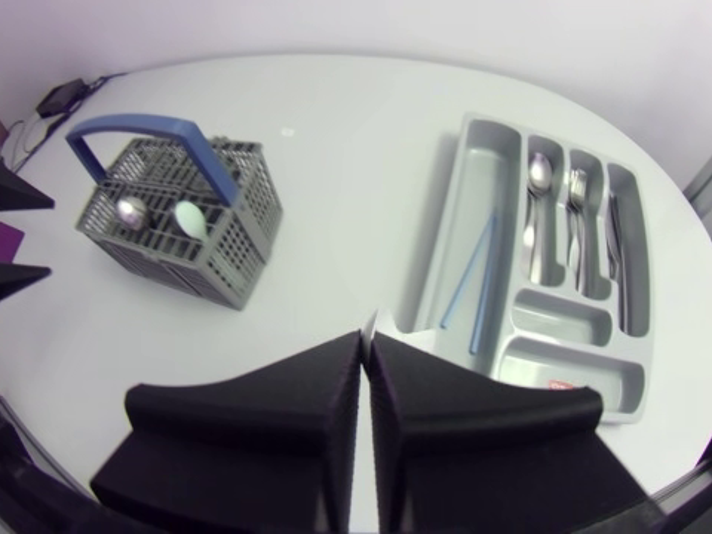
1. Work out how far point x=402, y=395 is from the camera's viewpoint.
About 5.4 cm from the camera.
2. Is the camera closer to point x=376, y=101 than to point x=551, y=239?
no
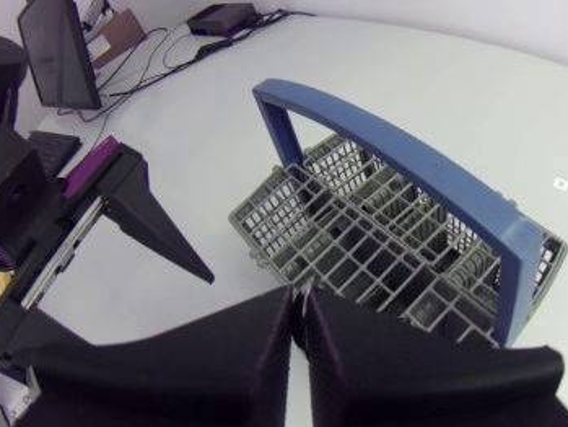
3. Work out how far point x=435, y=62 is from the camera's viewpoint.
About 54.9 cm from the camera.
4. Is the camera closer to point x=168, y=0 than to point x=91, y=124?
no
